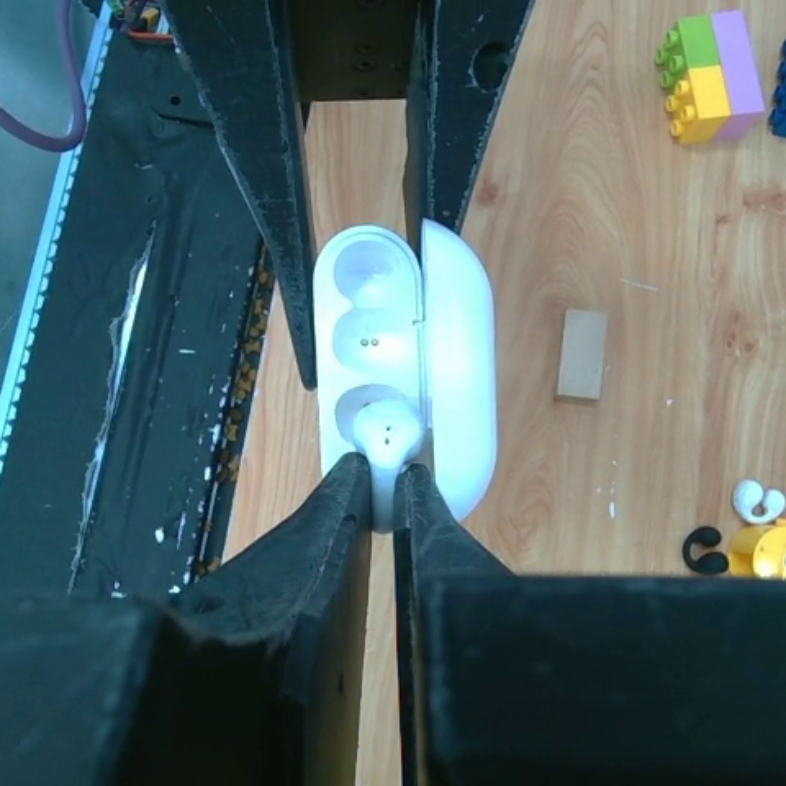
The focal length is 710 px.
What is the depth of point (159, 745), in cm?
3.8
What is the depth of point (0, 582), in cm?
38.6
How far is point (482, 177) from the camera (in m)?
0.423
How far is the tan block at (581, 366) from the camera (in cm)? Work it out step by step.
Real size ≈ 5.1 cm
Endpoints: (578, 400), (587, 311)
Size in the image = √((587 - 578)² + (400 - 311)²) = 89 px
Depth = focal length · real size / size in the image = 710 · 5.1 / 89 = 40.7 cm
